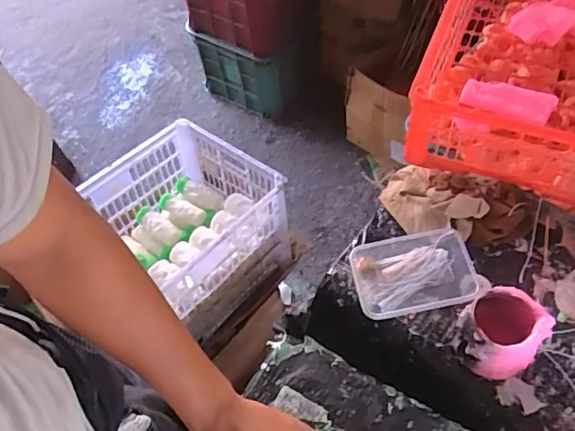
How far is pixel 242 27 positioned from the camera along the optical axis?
56.96 inches

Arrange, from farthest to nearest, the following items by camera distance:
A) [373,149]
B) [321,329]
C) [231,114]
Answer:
[231,114], [373,149], [321,329]

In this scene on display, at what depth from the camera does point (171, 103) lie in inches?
71.35

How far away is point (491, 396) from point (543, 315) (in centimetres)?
14.0

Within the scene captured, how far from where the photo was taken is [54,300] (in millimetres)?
431

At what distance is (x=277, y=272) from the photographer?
1.040m

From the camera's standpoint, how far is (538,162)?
67.9 cm

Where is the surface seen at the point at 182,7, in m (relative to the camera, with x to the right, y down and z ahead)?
(-0.418, -0.831, 2.004)

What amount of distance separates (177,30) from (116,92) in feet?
1.269

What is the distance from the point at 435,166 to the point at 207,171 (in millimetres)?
505

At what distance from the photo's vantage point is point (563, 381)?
628 millimetres

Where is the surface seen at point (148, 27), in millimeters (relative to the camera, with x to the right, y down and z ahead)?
(-562, -765, 2049)

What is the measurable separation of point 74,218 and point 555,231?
66.0 centimetres

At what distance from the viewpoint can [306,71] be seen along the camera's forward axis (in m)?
1.587

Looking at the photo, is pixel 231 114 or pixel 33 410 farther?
pixel 231 114

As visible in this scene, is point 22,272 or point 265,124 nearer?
point 22,272

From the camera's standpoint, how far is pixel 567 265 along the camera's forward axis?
2.306 ft

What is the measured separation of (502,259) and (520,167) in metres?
0.137

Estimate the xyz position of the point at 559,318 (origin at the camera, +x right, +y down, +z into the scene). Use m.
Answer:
(0.376, 0.143, 0.669)

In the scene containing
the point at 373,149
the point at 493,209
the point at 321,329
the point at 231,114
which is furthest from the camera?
the point at 231,114

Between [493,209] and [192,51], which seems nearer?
[493,209]

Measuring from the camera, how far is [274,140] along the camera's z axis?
1.670 m

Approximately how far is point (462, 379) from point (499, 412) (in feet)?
0.192
